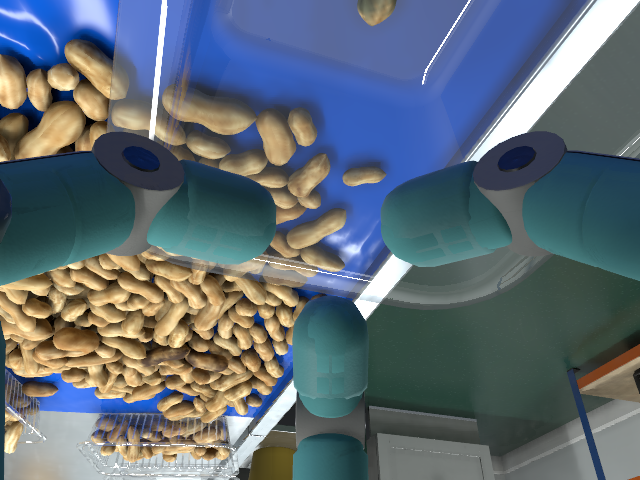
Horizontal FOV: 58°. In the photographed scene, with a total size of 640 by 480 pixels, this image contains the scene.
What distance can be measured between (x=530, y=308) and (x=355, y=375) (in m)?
2.057

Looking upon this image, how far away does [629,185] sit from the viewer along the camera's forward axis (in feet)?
0.323

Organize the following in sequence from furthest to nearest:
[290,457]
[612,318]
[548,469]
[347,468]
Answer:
[548,469] → [290,457] → [612,318] → [347,468]

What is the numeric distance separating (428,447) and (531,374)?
0.591 m

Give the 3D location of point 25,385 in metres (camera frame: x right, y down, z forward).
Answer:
(-0.290, 0.143, 0.569)

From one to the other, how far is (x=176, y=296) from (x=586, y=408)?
9.630 feet

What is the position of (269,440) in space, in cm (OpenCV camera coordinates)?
(-22.4, 89.1, 256.8)

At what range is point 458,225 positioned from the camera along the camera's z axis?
12.7 cm

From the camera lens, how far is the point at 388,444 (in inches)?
103.72

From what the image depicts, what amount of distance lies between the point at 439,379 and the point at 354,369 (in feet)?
8.257

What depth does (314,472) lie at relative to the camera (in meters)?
0.158

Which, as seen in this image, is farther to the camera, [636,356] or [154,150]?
[636,356]

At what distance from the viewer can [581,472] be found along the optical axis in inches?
113.43

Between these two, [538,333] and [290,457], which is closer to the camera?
[538,333]

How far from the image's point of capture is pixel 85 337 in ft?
1.475

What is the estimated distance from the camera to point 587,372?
2.512 m

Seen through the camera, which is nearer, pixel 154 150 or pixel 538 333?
pixel 154 150

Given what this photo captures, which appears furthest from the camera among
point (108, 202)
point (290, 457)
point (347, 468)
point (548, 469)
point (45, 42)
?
point (548, 469)

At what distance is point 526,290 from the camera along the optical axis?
1.969m

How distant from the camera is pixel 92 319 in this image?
0.436m

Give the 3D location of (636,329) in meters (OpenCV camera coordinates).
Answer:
(1.207, 0.341, 2.203)

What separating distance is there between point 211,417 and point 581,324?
6.205 ft

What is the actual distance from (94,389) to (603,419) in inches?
110.96
